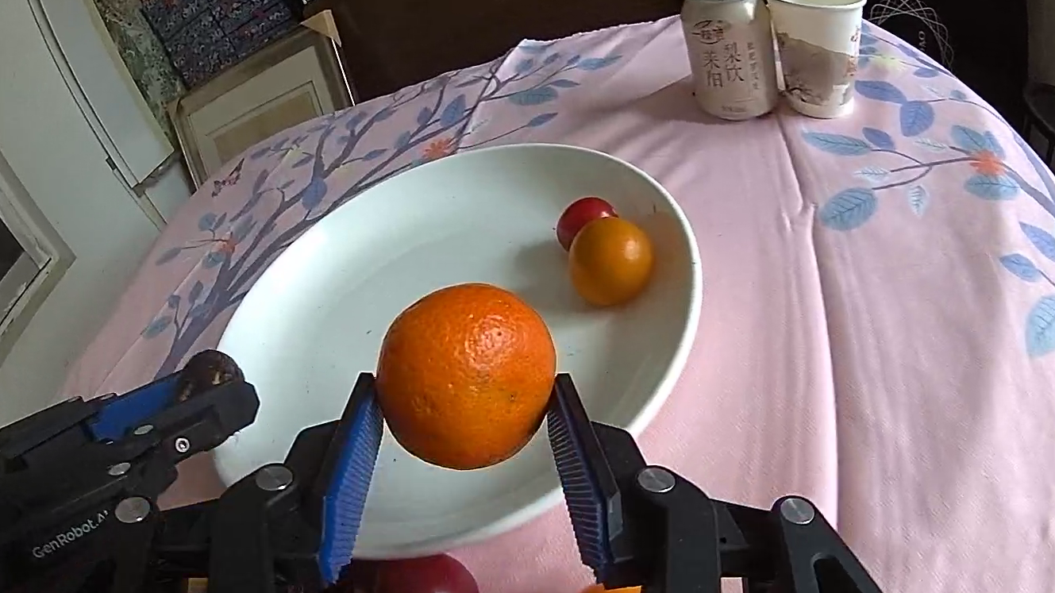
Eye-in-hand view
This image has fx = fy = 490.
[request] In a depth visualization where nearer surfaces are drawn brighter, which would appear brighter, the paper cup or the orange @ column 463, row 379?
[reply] The orange
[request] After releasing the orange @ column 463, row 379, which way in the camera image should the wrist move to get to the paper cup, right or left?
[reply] Right
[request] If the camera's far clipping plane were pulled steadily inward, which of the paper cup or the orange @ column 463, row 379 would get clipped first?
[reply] The paper cup
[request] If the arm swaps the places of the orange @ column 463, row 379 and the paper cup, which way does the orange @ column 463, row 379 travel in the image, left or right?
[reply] Right
